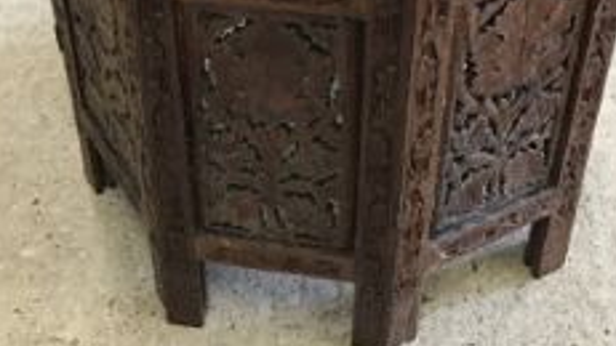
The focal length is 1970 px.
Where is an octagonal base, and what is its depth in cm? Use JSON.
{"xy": [340, 1], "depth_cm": 120.3}
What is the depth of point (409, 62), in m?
1.23
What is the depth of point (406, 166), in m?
1.28
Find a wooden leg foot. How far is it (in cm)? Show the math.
Location: (182, 288)
Endpoints: (172, 256), (193, 326)
Apparent span = sqrt((193 - 172)^2 + (326 - 256)^2) = 73 px
Real span ≈ 5.2 cm
Distance from the camera = focal length * real span / apparent span = 1970 * 5.2 / 73 = 140.3 cm
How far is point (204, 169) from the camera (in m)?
1.33
